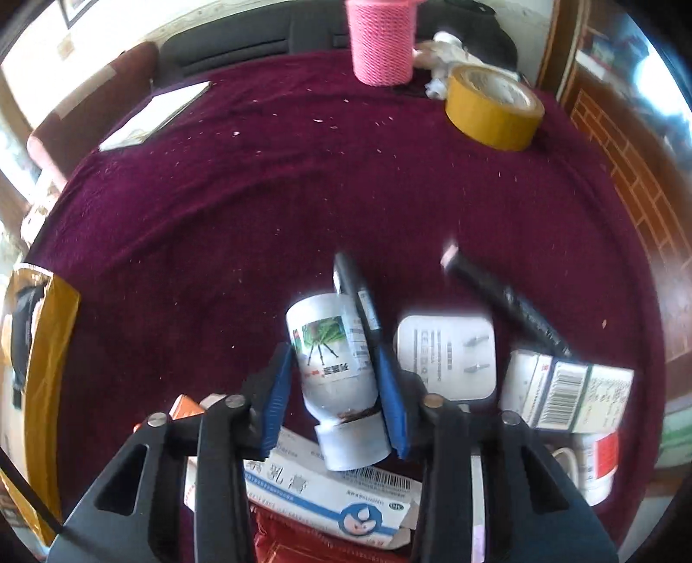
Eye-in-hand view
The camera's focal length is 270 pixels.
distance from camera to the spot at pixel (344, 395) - 9.9 centimetres
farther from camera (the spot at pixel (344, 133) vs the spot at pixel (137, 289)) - the spot at pixel (344, 133)
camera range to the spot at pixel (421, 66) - 24.7 centimetres
